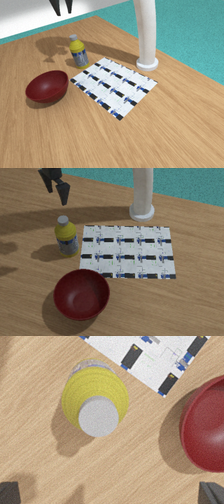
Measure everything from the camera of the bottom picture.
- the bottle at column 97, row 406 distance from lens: 0.16 m
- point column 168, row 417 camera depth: 0.33 m
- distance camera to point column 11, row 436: 0.31 m
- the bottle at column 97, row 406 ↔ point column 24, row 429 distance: 0.19 m
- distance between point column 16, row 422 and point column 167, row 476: 0.26 m
